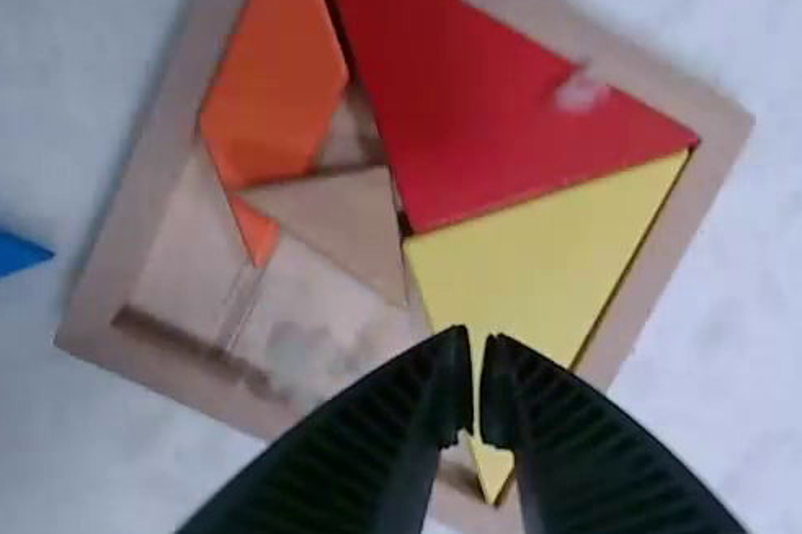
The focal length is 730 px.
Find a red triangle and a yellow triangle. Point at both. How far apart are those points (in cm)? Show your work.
Red triangle: at (479, 141), depth: about 16.0 cm
Yellow triangle: at (530, 271), depth: about 16.7 cm
Difference across the image: about 3.1 cm
Depth difference = 16.7 - 16.0 = 0.7 cm
Distance = sqrt(difference across the image^2 + depth difference^2) = sqrt(3.1^2 + 0.7^2) = 3.2 cm
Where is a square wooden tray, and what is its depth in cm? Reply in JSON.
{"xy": [105, 332], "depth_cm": 16.5}
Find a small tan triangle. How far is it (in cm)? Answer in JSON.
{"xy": [342, 214], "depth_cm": 16.2}
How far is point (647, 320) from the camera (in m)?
0.179
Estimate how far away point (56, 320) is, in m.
0.170
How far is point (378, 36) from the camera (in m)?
0.153
